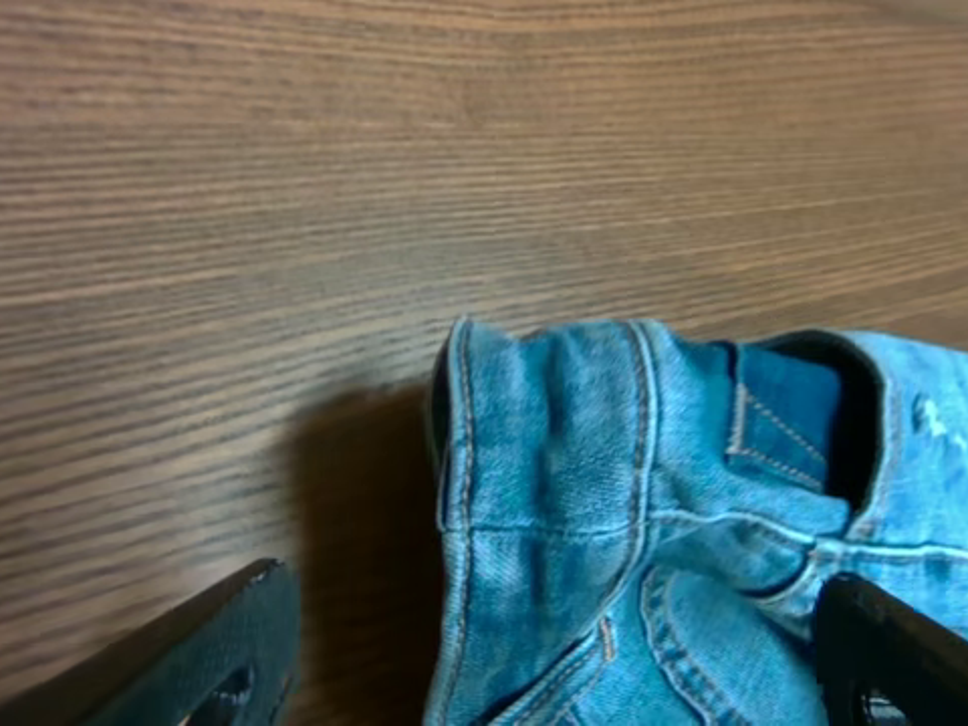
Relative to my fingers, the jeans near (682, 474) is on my right.
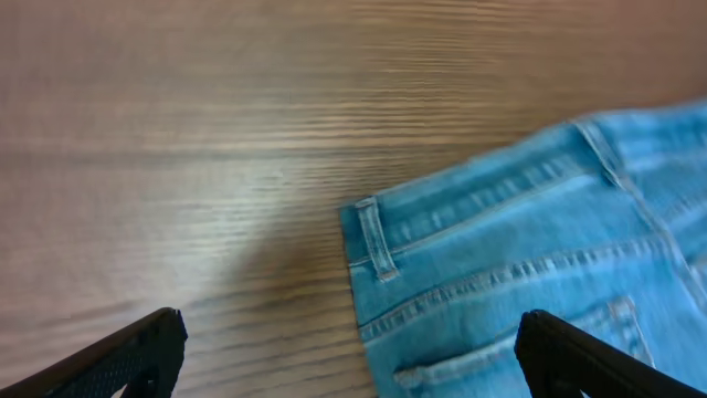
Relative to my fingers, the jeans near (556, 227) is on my right.
